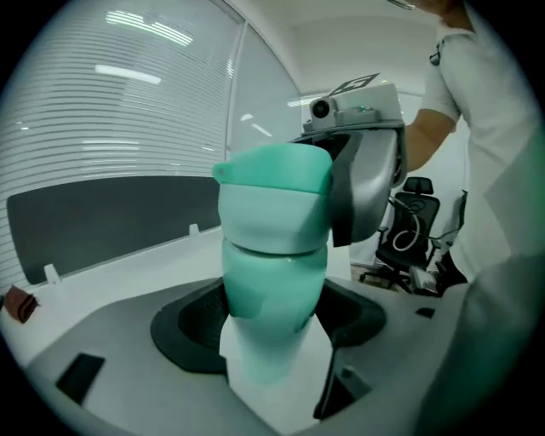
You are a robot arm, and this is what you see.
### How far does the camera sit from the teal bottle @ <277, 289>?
0.053 meters

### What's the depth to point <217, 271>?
0.311 meters

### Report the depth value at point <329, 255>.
0.406 meters

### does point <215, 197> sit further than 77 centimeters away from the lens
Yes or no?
no

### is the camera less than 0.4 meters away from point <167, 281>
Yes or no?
yes

